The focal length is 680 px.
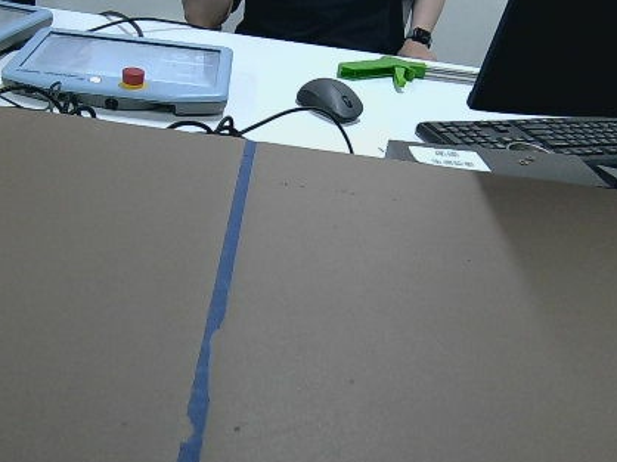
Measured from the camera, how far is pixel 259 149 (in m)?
0.609

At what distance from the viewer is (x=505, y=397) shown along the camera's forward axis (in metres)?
0.387

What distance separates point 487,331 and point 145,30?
906 mm

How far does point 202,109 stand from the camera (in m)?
0.896

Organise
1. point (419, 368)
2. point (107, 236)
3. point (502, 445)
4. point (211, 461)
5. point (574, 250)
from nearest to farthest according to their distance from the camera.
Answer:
point (211, 461), point (502, 445), point (419, 368), point (107, 236), point (574, 250)

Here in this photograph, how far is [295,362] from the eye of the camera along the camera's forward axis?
0.384m

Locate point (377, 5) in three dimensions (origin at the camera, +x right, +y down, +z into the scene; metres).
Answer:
(0.161, -0.534, 1.626)

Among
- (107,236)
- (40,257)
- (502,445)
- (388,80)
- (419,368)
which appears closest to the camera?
(502,445)

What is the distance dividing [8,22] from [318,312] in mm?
842

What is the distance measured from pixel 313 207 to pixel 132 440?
0.263 metres

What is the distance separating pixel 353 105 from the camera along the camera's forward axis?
970mm

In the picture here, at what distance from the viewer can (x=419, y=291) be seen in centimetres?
46.2

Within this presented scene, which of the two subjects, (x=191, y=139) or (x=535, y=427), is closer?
(x=535, y=427)

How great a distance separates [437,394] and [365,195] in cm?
22.3

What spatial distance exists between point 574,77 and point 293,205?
33.6cm

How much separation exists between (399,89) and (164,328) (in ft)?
2.674

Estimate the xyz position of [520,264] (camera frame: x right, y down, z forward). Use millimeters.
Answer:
(156, 25, 512)

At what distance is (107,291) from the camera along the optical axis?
0.408 m

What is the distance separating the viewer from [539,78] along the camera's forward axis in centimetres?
67.0

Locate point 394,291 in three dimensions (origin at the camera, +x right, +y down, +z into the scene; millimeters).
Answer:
(57, 40, 457)

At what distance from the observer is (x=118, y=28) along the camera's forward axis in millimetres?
1128
